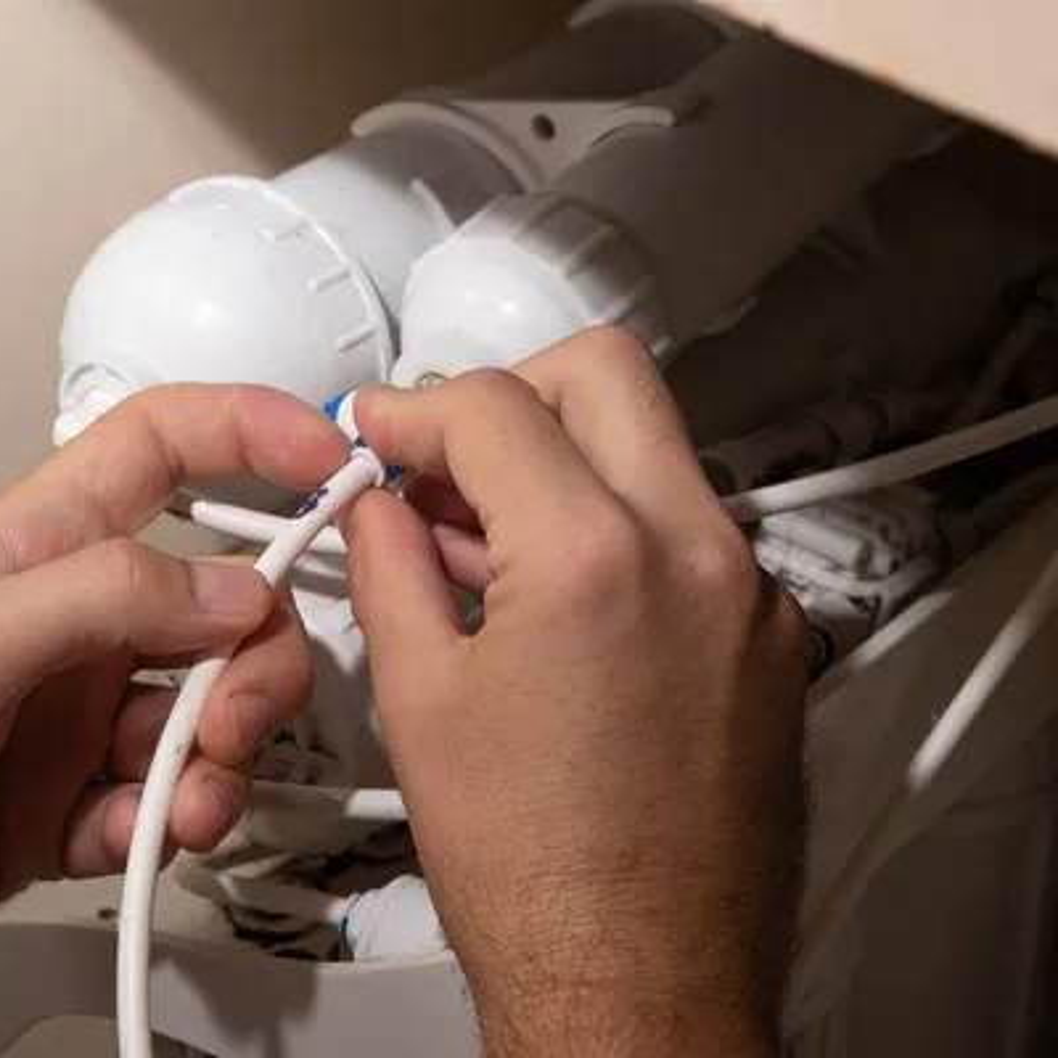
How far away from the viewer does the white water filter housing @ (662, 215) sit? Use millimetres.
701 millimetres, roughly.

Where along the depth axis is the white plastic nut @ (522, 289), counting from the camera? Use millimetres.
Somewhere near 689 millimetres.

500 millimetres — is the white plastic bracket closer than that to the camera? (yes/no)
no

